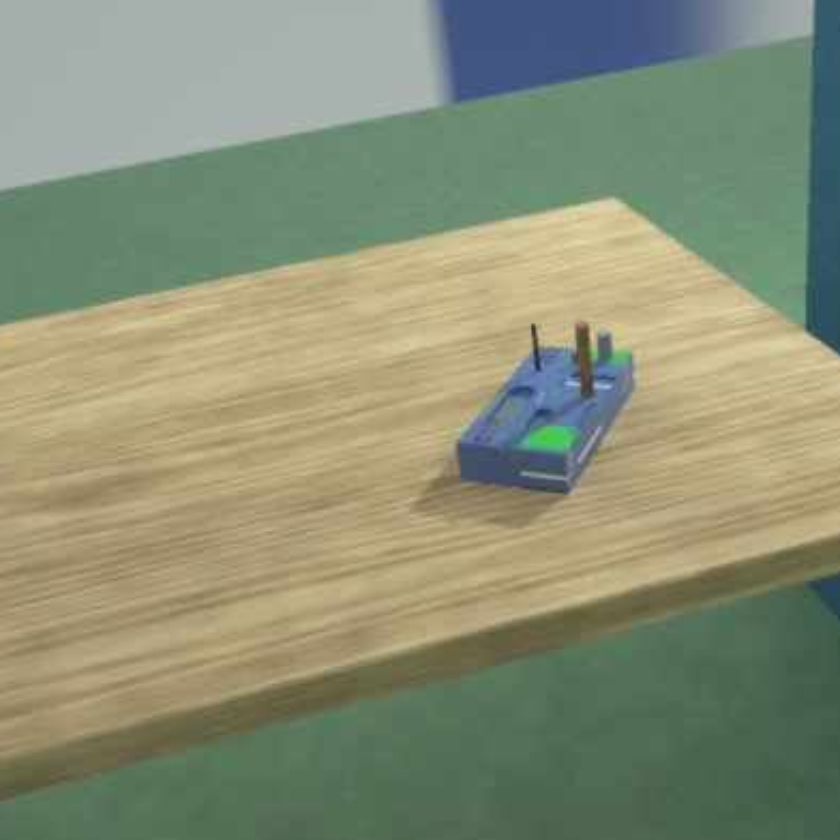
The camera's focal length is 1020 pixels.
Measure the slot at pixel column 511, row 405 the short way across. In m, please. 0.02
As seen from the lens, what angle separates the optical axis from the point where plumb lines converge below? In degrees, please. 62
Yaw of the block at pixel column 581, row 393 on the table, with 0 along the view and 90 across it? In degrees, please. 32
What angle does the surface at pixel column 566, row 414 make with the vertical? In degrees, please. 90
